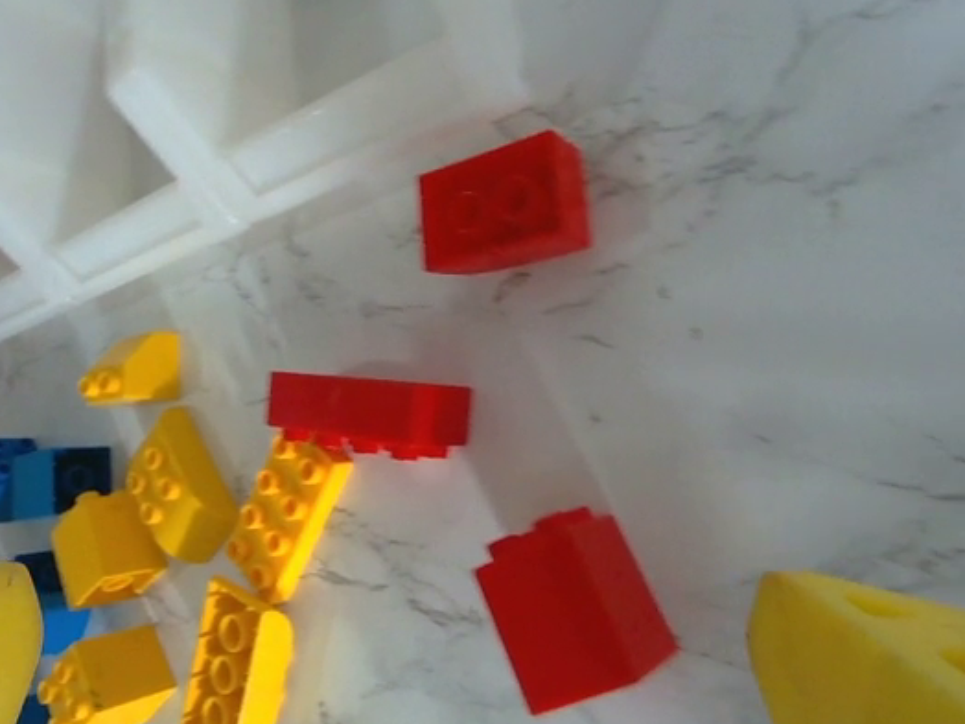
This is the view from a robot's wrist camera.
<question>The yellow brick near (105, 688) is not as close as the red lego near (577, 614) to which side edge of the photo, left or right?</question>
<answer>right</answer>
<question>Loading items starting from the right side of the image, is the yellow lego near (245, 634) loaded before or after the red lego near (577, 614)?</question>
<answer>after</answer>
<question>If a torch held at the camera lights two identical objects, which ends up lit more weakly, the yellow lego near (245, 634) or the red lego near (577, 614)?</question>
<answer>the yellow lego</answer>
<question>If a radar at the camera scanned the scene, which of the red lego near (577, 614) or the yellow brick near (105, 688) would give the shorter echo delay?</question>
<answer>the red lego</answer>
